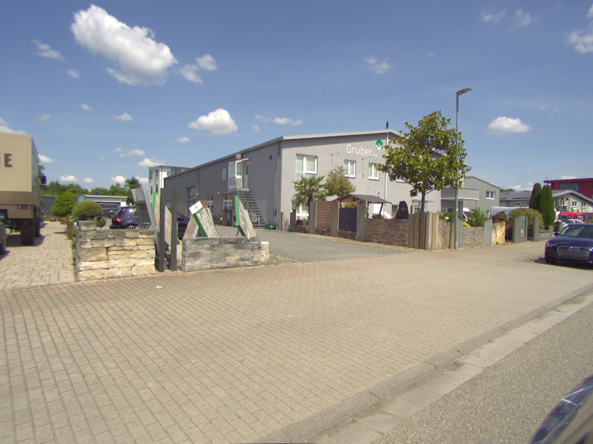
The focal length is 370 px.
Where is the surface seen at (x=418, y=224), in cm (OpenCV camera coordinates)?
(502, 9, 1542)

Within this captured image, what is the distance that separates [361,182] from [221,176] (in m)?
13.7

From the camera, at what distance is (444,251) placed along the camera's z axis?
14294 millimetres

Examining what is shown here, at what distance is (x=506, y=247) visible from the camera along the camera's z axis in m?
17.4

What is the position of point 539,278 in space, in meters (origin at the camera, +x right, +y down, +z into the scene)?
(5.94, 1.34, 9.38)

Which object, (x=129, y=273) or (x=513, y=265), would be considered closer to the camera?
(x=129, y=273)

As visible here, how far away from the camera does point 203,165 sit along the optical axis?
39.0 meters

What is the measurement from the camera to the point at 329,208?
20.5 meters

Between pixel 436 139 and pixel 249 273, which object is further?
pixel 436 139

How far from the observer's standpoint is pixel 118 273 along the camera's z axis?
682 centimetres

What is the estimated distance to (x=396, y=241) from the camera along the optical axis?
54.0 ft

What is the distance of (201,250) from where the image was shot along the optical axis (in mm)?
7962

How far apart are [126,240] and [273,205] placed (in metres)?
19.1

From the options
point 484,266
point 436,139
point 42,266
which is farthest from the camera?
point 436,139

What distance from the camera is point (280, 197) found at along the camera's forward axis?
2497 centimetres

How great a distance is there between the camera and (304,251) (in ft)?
40.9

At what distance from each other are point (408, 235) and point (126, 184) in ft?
247

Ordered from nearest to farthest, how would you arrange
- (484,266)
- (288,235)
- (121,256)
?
1. (121,256)
2. (484,266)
3. (288,235)

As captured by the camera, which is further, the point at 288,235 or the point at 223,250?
the point at 288,235

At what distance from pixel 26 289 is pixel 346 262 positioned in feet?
24.0

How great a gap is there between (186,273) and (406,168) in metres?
12.2

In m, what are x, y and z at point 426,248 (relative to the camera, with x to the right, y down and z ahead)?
(5.19, 1.02, 15.07)

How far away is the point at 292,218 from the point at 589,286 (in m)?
16.7
